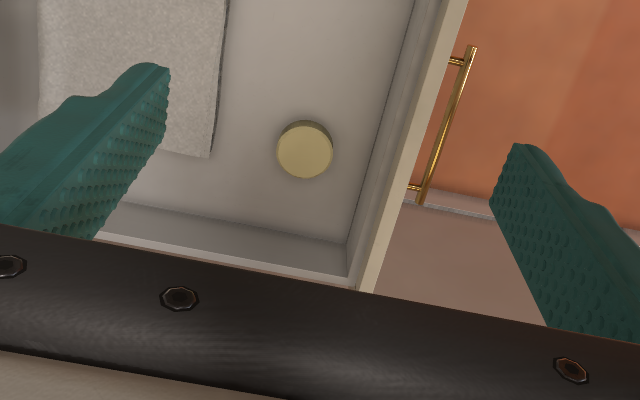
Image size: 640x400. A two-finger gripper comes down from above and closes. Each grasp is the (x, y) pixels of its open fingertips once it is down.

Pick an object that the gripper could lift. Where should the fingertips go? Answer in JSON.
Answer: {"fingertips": [[269, 141], [340, 150]]}

